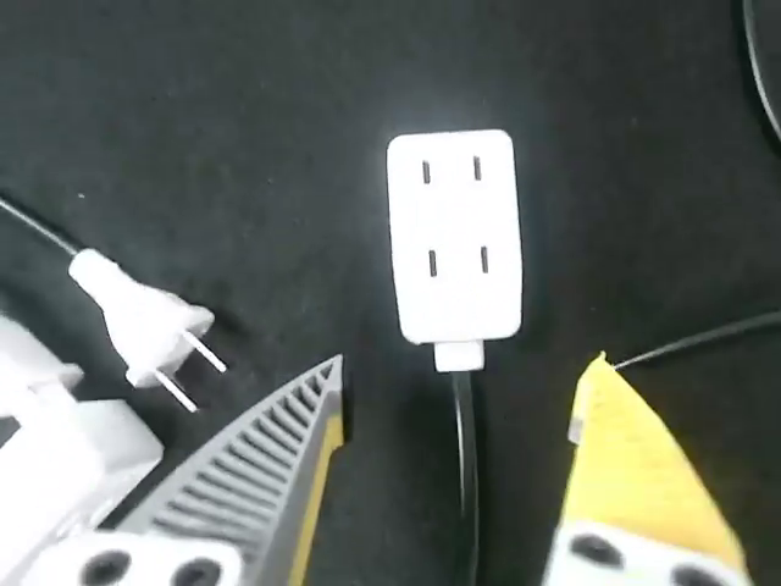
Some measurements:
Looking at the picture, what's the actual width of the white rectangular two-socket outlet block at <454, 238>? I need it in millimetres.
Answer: 30 mm.
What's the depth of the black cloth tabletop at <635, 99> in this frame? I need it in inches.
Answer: 5.9 in.
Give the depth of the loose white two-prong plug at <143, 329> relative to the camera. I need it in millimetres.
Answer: 135 mm.
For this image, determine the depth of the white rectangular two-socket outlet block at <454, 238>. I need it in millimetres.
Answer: 130 mm.
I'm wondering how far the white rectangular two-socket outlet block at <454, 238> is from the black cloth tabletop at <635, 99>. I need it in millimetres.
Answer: 67 mm.
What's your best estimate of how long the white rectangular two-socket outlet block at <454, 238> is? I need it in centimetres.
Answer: 5.8 cm.
